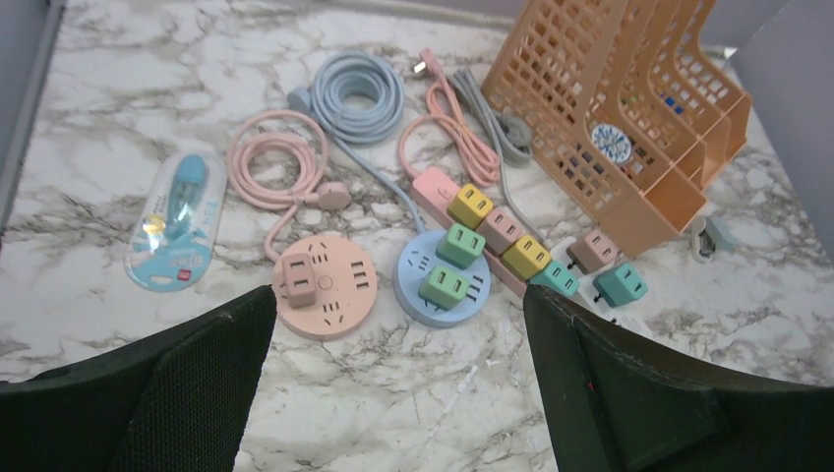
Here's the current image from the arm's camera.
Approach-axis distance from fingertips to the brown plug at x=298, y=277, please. 5.6 inches
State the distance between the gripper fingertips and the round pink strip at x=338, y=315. 11.7 inches
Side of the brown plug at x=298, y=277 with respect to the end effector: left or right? Left
